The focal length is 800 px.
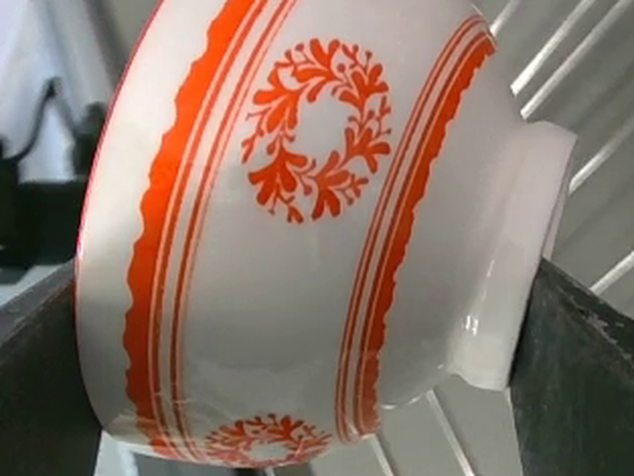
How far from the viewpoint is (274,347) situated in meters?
0.116

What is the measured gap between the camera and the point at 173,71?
0.108 meters

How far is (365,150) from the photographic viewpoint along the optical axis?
0.367ft

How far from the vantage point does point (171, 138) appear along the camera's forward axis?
0.107 meters

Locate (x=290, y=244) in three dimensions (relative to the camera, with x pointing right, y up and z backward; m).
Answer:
(-0.004, -0.001, -0.111)

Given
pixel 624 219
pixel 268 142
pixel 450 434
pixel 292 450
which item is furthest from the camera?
pixel 450 434

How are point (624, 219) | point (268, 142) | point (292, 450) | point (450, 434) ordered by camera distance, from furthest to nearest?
1. point (450, 434)
2. point (624, 219)
3. point (292, 450)
4. point (268, 142)

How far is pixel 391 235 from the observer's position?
0.114m

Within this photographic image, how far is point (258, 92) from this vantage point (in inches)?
4.27

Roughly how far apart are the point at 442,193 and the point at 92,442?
6.9 centimetres

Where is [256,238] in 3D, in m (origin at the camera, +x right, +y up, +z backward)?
(-0.008, 0.000, -0.110)

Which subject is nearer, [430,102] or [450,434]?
[430,102]

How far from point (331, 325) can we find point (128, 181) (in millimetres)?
35

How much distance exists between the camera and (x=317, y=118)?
110 millimetres

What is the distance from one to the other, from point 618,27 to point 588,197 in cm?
6.0

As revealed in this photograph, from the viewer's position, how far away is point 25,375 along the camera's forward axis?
0.103 meters

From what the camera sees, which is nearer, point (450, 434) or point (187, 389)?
point (187, 389)

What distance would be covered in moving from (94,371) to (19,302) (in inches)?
0.61

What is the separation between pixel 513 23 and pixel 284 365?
0.733ft

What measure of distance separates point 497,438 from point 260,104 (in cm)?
24.0

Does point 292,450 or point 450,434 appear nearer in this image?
point 292,450

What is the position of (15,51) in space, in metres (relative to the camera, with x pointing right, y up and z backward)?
(-0.314, 0.194, -0.814)

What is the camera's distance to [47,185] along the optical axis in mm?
559
